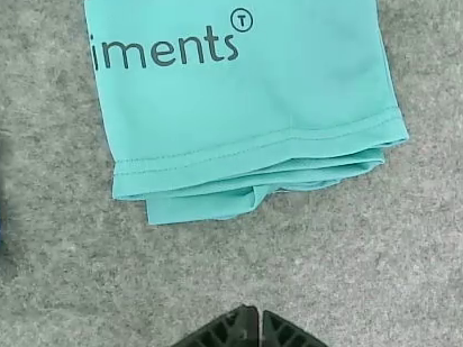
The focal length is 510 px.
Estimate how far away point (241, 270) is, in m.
0.283
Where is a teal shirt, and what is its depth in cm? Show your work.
Position in the image: (241, 81)
Endpoints: (100, 102), (387, 57)
Size in the image = √((387 − 100)² + (102 − 57)²) = 291 px
Physical size ≈ 14.6 cm
Distance = focal length × physical size ÷ size in the image = 510 × 14.6 ÷ 291 = 25.6 cm
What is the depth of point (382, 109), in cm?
26.4
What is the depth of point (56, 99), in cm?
25.8
